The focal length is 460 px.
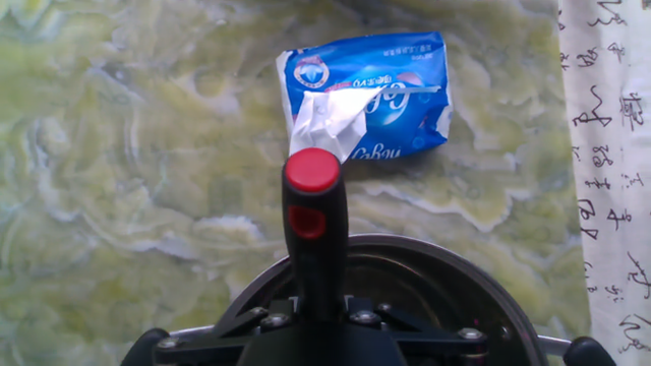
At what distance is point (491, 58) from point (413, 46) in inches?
3.64

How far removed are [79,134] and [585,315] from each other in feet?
1.62

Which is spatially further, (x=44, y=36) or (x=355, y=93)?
(x=44, y=36)

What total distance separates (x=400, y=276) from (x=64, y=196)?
0.30 m

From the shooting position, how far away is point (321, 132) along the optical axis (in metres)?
0.38

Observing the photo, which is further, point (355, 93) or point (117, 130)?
point (117, 130)

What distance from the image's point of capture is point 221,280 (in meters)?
0.42

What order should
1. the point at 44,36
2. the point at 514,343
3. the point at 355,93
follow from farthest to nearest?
the point at 44,36, the point at 355,93, the point at 514,343

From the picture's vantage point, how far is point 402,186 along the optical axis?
43.2 centimetres

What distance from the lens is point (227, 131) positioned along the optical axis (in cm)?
42.3

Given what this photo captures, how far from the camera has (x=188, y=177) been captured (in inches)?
16.47

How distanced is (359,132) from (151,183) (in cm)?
19.4

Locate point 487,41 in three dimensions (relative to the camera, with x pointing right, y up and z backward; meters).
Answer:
(0.152, 0.132, -0.442)

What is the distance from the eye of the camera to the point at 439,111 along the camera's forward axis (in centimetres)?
39.7

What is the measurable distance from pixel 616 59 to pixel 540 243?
18.4 cm

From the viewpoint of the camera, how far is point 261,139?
0.42 metres

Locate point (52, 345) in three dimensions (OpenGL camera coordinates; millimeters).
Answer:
(-242, -146, -404)

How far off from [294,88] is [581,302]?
1.097ft

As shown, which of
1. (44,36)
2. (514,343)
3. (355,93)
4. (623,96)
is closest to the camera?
(514,343)

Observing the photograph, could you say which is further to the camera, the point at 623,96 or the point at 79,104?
the point at 623,96

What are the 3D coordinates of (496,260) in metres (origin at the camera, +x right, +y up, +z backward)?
(0.159, -0.077, -0.435)

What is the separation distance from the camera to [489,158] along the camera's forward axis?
438 millimetres

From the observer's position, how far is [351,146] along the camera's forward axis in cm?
38.4
